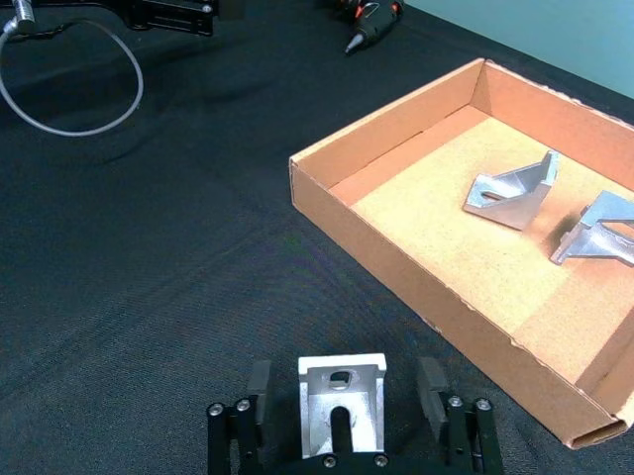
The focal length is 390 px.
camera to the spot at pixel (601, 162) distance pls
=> 0.286m
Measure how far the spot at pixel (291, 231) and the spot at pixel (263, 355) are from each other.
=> 0.084m
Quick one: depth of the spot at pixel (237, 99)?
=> 0.343m
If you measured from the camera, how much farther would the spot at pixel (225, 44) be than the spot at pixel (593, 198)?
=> 0.132m
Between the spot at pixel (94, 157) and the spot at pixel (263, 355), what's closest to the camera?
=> the spot at pixel (263, 355)
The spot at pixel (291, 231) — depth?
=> 0.251m
